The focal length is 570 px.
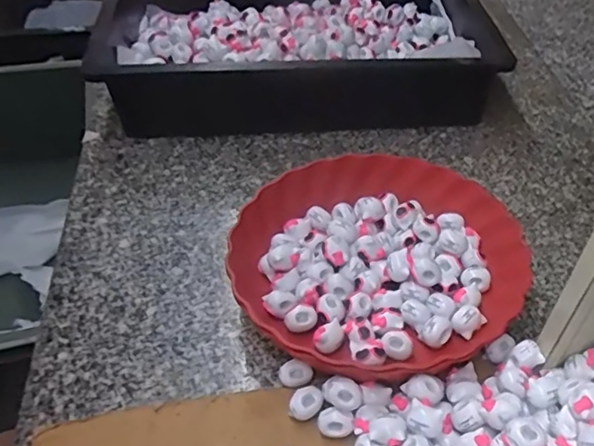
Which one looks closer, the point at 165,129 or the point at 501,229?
the point at 501,229

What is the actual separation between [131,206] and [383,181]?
0.244m

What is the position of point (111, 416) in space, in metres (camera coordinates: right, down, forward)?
(-0.131, 0.140, 0.421)

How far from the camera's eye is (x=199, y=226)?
56.2cm

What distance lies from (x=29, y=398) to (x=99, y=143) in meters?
0.304

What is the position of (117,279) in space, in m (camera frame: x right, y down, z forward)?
(-0.151, 0.050, 0.518)

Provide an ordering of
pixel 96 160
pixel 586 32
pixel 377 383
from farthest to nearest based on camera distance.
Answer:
1. pixel 586 32
2. pixel 96 160
3. pixel 377 383

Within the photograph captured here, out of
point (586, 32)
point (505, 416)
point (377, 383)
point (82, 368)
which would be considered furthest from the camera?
point (586, 32)

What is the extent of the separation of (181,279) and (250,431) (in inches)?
6.38

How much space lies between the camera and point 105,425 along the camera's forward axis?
1.366ft

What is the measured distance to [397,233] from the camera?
0.515m

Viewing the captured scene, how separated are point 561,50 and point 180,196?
22.62 inches

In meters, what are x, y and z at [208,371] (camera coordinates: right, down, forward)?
(-0.067, 0.117, 0.451)

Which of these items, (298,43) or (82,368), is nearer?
(82,368)

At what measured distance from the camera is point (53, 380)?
0.448 metres

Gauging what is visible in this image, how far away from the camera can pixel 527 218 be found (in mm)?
559

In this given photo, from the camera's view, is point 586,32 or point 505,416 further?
point 586,32

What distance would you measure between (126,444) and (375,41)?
51.6cm

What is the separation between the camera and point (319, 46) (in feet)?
2.062

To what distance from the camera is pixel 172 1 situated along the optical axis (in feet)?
2.548

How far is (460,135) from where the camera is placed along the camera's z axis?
0.657 m

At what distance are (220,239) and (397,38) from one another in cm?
36.2

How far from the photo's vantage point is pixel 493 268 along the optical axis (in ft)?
1.585
